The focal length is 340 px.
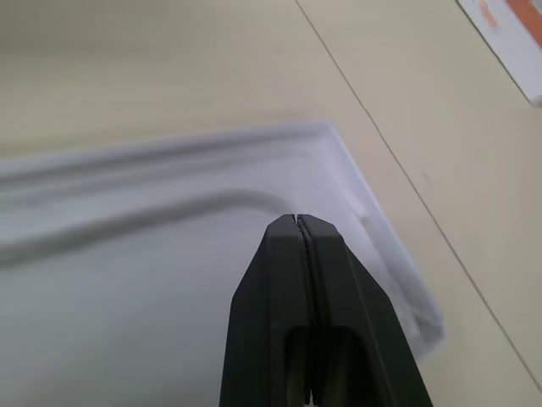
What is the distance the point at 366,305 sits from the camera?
0.206ft

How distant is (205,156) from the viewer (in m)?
0.126

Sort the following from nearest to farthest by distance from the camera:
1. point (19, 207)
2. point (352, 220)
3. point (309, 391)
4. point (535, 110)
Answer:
point (309, 391) → point (19, 207) → point (352, 220) → point (535, 110)

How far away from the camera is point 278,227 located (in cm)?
8.1

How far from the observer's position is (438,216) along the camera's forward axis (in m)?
0.179

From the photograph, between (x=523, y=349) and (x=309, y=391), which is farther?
(x=523, y=349)

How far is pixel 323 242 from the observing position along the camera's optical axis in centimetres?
7.4

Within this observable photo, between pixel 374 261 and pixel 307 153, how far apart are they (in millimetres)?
55

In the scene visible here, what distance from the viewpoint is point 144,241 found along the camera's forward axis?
0.103 metres

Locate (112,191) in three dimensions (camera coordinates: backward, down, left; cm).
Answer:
(-10.6, -0.4, 4.9)

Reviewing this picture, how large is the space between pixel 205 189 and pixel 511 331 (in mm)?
160

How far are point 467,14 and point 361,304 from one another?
40.6cm

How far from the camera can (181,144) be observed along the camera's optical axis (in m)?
0.122

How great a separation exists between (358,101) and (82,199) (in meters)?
0.161

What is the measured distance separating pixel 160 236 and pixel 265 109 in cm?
8.2

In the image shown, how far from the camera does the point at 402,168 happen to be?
0.612 ft

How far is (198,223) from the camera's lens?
0.112 m

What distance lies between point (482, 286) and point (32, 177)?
0.198 metres

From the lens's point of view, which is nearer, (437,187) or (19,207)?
(19,207)

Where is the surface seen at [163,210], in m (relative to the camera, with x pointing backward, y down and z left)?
(-0.109, 0.002, 0.034)

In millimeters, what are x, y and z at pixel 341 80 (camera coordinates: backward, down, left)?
(-204, -75, -46)

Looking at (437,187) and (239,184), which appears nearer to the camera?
(239,184)

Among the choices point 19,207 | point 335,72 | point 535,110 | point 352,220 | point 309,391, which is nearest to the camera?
point 309,391
